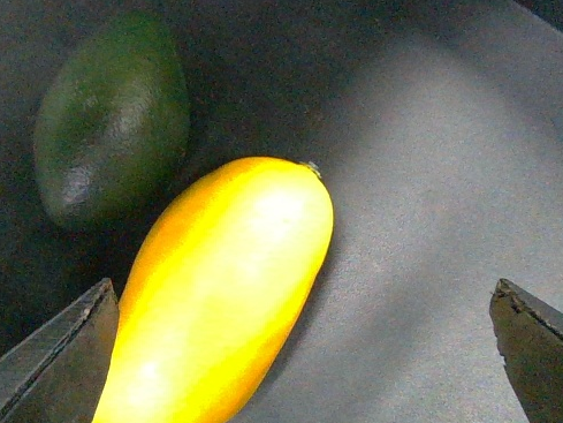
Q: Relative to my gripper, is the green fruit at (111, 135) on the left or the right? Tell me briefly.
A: Left, that's it.
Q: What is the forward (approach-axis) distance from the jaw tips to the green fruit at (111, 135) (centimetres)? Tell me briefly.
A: 8 centimetres.
